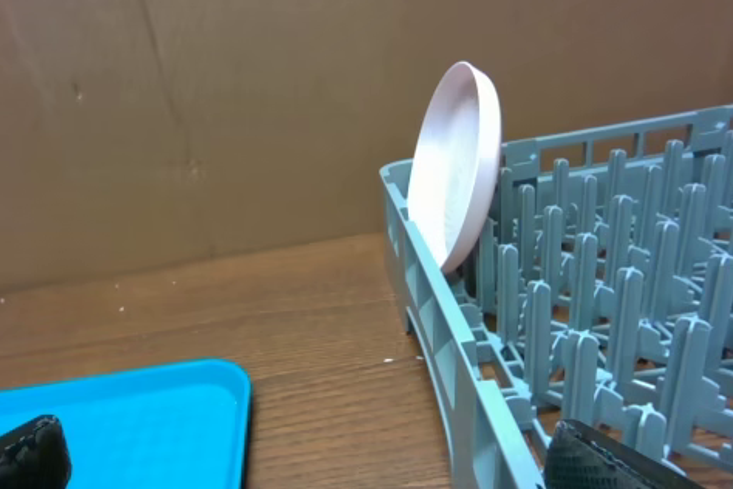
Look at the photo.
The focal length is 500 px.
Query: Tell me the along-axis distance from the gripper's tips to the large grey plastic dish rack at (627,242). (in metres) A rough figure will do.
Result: 0.29
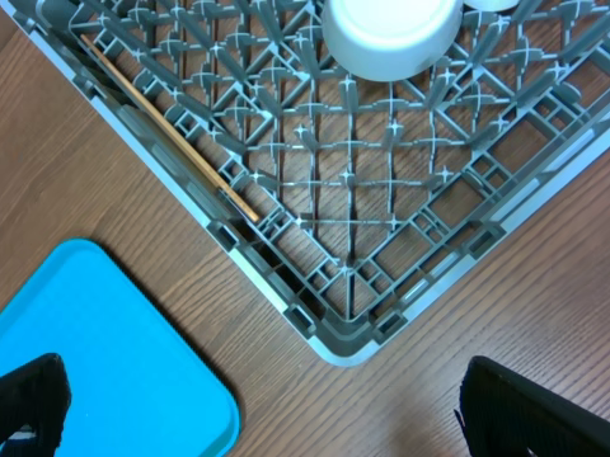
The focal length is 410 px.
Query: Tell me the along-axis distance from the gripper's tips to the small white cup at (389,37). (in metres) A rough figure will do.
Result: 0.28
